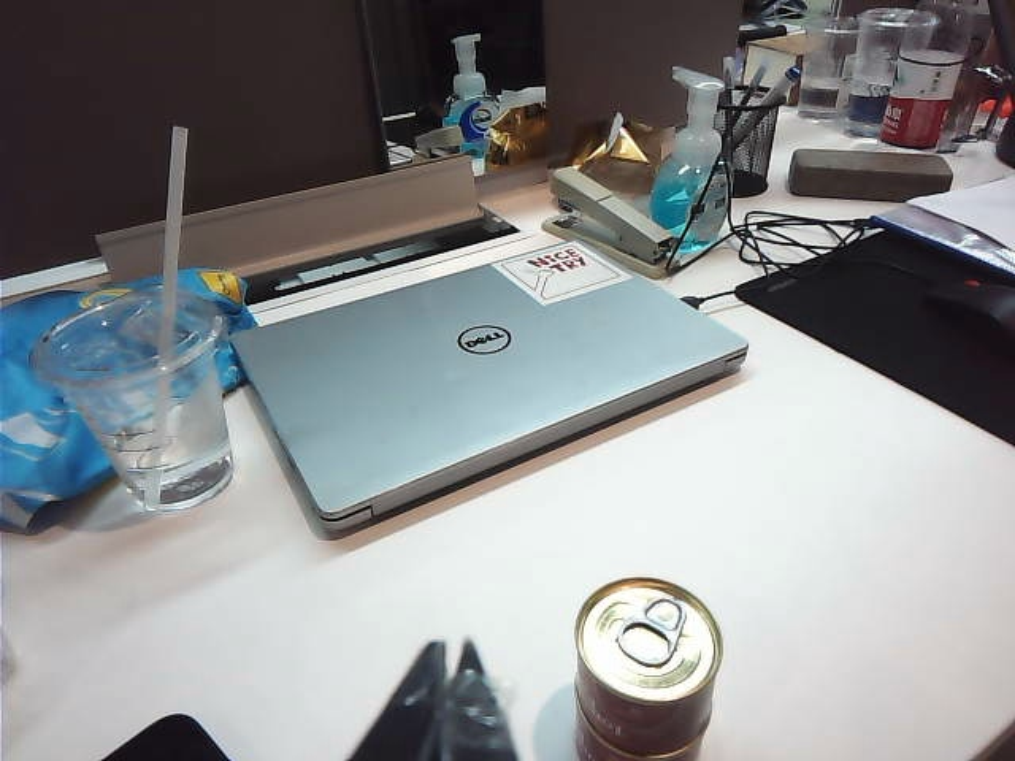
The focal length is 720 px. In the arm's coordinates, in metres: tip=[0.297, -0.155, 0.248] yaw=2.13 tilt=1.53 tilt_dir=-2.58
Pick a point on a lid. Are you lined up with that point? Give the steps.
Lid: at (646, 634)
Going straight down, the gripper lands: below the picture
Gap right in the picture ~ 0.047 m
Gap up in the picture ~ 0.123 m
Picture right, in the arm's axes = (cos(yaw), sin(yaw)) = (cos(2.13), sin(2.13)) = (-0.531, 0.848)
Picture up, in the arm's axes = (-sin(yaw), cos(yaw)) = (-0.848, -0.531)
Move = gap right * picture right + gap up * picture up = 0.047 * (-0.531, 0.848) + 0.123 * (-0.848, -0.531) = (-0.129, -0.025) m
Target = tip + move = (0.297, -0.155) + (-0.129, -0.025) = (0.168, -0.180) m
Distance to move = sqrt((-0.129)**2 + (-0.025)**2) = 0.131 m
Lined up (within 0.02 m)? 0.131 >= 0.02, so no
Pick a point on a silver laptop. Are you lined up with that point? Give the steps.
Silver laptop: at (406, 392)
Going straight down, the gripper lands: below the picture
Gap right in the picture ~ -0.081 m
Gap up in the picture ~ 0.348 m
Picture right, in the arm's axes = (cos(yaw), sin(yaw)) = (cos(2.13), sin(2.13)) = (-0.531, 0.848)
Picture up, in the arm's axes = (-sin(yaw), cos(yaw)) = (-0.848, -0.531)
Move = gap right * picture right + gap up * picture up = -0.081 * (-0.531, 0.848) + 0.348 * (-0.848, -0.531) = (-0.252, -0.253) m
Target = tip + move = (0.297, -0.155) + (-0.252, -0.253) = (0.045, -0.408) m
Distance to move = sqrt((-0.252)**2 + (-0.253)**2) = 0.357 m
Lined up (within 0.02 m)? 0.357 >= 0.02, so no
